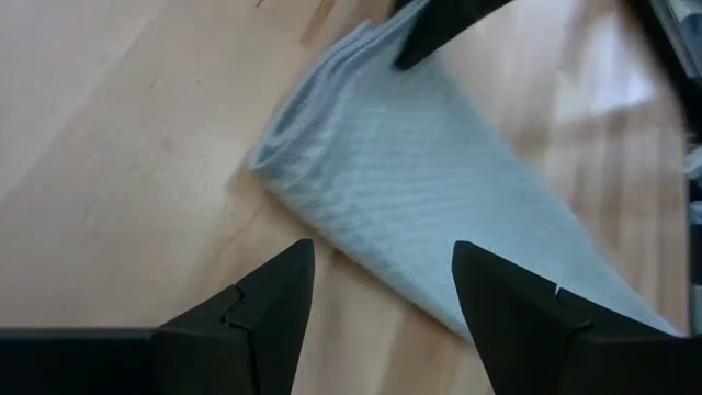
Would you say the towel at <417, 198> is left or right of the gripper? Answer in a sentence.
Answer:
The lateral correction needed for the towel at <417, 198> is to the right.
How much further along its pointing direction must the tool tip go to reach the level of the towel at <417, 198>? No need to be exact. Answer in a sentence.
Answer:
For the fingertips to be even with the towel at <417, 198>, the arm must advance 5 cm.
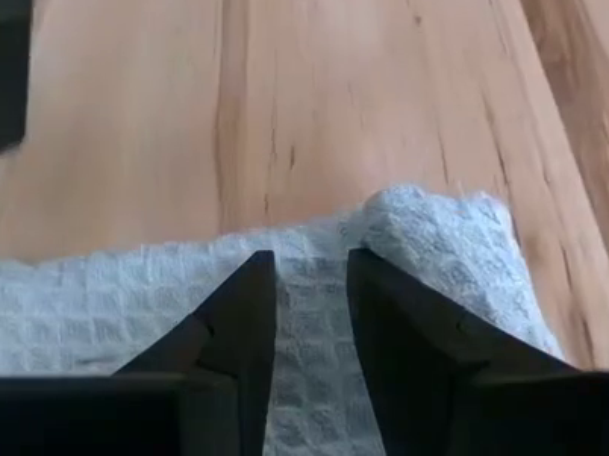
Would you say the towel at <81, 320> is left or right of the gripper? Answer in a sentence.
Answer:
The lateral correction needed for the towel at <81, 320> is to the left.
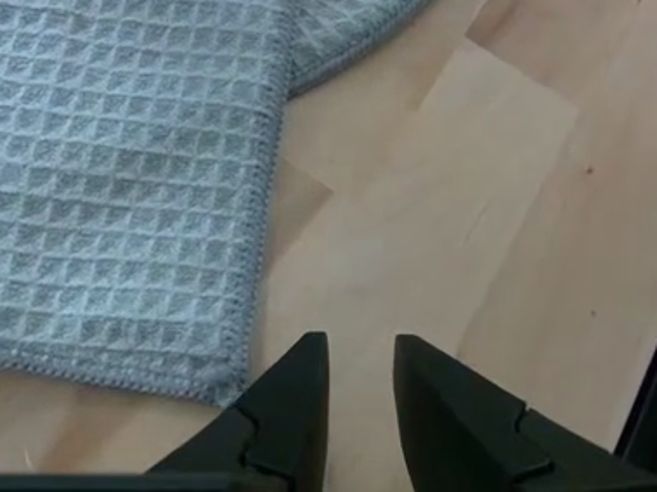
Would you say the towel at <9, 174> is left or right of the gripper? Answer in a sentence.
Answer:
The lateral correction needed for the towel at <9, 174> is to the left.
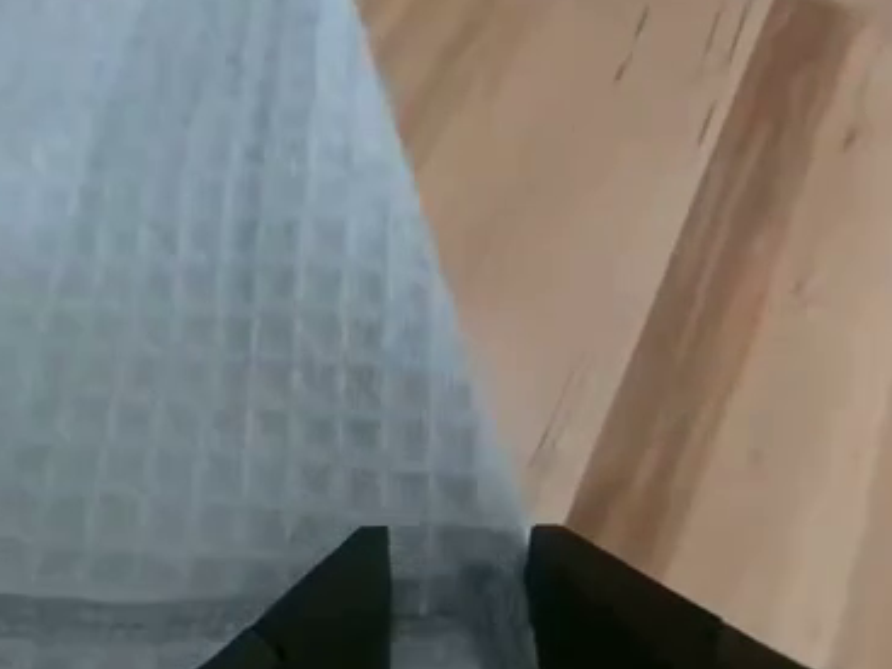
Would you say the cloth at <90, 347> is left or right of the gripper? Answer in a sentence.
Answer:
The lateral correction needed for the cloth at <90, 347> is to the left.
